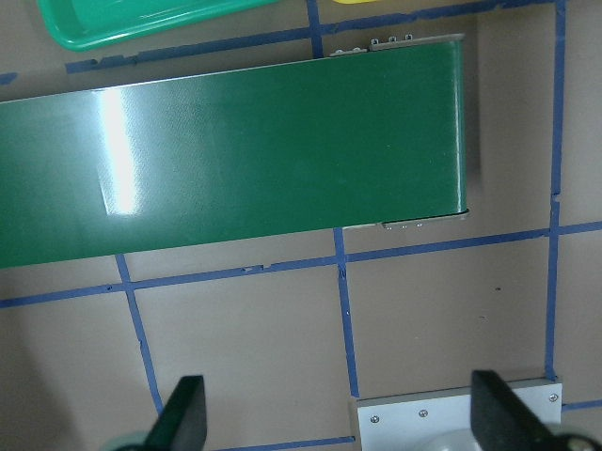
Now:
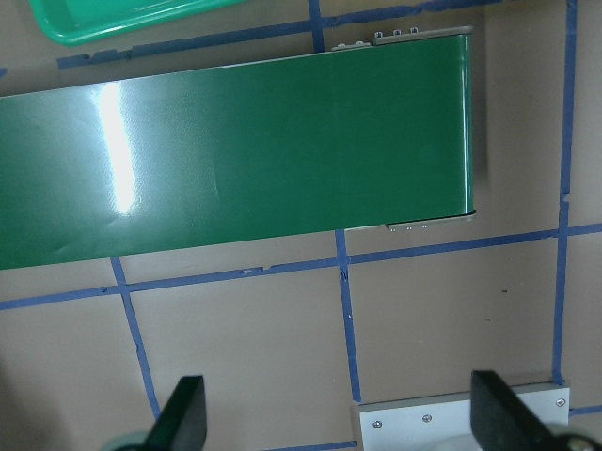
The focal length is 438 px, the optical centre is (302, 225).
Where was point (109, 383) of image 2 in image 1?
[113, 379]
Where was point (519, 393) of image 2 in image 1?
[514, 389]
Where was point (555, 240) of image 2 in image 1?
[546, 239]
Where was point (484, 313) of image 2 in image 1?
[479, 310]
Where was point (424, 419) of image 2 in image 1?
[421, 414]
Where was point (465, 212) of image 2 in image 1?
[458, 211]
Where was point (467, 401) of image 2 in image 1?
[465, 399]
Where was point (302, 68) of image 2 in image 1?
[301, 72]
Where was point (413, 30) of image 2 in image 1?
[407, 37]
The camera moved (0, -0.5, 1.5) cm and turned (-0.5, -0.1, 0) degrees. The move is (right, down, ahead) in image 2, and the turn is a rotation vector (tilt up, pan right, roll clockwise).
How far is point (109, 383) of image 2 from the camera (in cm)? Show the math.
In image 1: (113, 379)
Lens distortion: small
With the camera's turn undone = (113, 379) rotated by (0.5, 0.1, 0) degrees = (114, 375)
Parallax in y = 375 − 383 = -8 px, too small to triangulate
Depth ≈ 52.6 cm
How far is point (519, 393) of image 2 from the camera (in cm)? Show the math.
In image 1: (514, 389)
Lens distortion: small
With the camera's turn undone = (514, 389) rotated by (0.5, 0.1, 0) degrees = (514, 385)
Parallax in y = 385 − 393 = -8 px, too small to triangulate
Depth ≈ 52.1 cm
